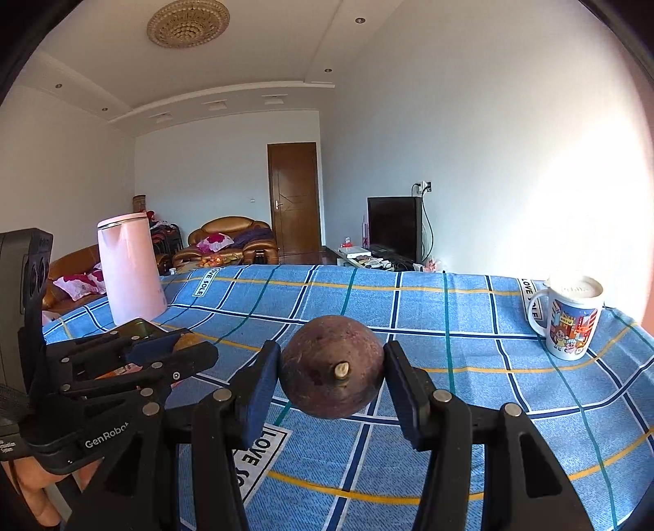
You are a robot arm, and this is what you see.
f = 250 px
Of the spot at x=171, y=97 and the spot at x=193, y=150, the lower depth value goes to the spot at x=171, y=97.
Of the spot at x=248, y=153 and the spot at x=451, y=161, the lower depth value goes to the spot at x=451, y=161.
Of the spot at x=329, y=141 and the spot at x=525, y=320, the lower depth value goes to the spot at x=525, y=320.
The distance from the camera to the spot at x=251, y=174 is 13.0 ft.
